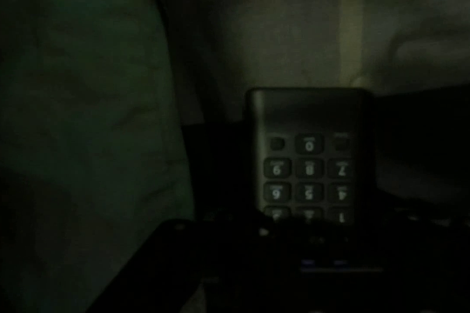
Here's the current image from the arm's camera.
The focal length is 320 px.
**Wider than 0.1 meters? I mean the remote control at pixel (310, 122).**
No

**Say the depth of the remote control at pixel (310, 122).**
Around 133 millimeters

